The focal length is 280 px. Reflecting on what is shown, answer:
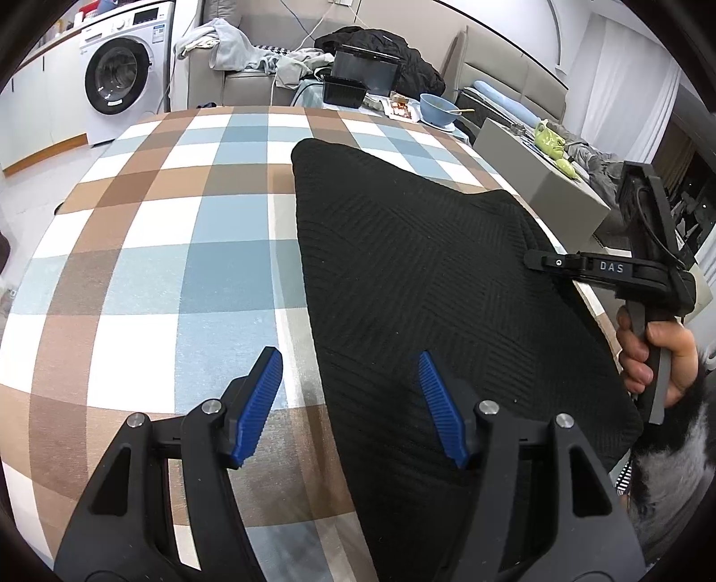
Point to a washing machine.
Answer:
[119,85]

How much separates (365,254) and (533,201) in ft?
2.350

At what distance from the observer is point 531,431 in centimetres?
6.3

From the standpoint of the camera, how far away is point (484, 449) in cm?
5.7

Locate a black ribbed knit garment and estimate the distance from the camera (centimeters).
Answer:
[425, 269], 19.4 centimeters

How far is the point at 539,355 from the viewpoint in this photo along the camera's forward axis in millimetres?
175

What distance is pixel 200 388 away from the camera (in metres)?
0.139

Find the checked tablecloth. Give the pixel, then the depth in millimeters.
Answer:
[179,224], 215 millimeters

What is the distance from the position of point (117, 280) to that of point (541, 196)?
2.975 ft

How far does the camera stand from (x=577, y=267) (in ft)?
0.623

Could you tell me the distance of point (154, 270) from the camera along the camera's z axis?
0.180m

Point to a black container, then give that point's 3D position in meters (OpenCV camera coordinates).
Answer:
[343,90], at (-0.017, -0.704, 0.831)

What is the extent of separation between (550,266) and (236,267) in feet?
0.949

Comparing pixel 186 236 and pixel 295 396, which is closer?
pixel 295 396

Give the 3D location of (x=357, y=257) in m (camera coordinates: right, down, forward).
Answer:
(0.007, -0.017, 0.182)

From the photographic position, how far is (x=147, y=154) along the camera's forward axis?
282 mm

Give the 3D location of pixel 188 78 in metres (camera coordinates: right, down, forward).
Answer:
(-0.878, -1.126, 1.008)

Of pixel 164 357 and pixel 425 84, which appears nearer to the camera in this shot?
pixel 164 357

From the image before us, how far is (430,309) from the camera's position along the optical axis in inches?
6.84

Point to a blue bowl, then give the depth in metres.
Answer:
(436,108), 0.901 metres

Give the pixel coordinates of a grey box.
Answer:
(537,175)

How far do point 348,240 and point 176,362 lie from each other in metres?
0.141
